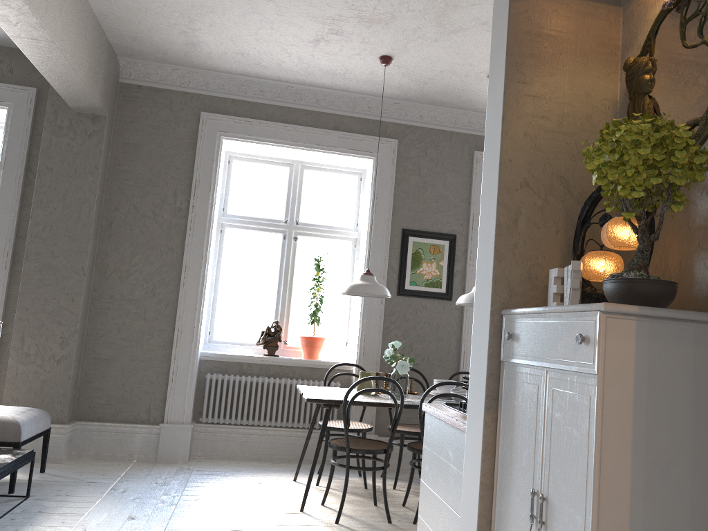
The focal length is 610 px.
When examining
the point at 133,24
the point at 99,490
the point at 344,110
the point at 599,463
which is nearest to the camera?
the point at 599,463

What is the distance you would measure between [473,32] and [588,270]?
9.15ft

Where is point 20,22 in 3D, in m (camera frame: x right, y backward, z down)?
(-2.06, -3.50, -1.39)

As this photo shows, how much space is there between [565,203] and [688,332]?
79 centimetres

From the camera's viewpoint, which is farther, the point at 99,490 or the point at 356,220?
the point at 356,220

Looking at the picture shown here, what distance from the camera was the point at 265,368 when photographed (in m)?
5.47

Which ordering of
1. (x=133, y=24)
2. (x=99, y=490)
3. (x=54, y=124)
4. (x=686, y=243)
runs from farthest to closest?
1. (x=54, y=124)
2. (x=133, y=24)
3. (x=99, y=490)
4. (x=686, y=243)

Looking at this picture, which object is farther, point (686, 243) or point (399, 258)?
point (399, 258)

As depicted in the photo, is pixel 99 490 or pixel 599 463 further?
pixel 99 490

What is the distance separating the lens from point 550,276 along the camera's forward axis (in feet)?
6.68

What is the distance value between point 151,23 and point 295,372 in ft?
10.0

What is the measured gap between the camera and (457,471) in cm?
246

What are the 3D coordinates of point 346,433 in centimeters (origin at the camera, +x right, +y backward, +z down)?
(-22, -386, 106)

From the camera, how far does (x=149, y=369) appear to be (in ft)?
16.7

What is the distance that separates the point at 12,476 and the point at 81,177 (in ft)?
7.59

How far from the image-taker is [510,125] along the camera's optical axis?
222 centimetres

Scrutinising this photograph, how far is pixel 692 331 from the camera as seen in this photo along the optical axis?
1557 millimetres

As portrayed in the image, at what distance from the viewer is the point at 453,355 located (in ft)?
18.3

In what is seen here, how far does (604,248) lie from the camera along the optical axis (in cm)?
225

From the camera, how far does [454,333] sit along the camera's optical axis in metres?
5.61

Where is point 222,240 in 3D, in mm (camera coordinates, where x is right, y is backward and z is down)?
(-1467, -5680, -234)

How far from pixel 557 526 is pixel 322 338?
4026mm

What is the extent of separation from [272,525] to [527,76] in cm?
289
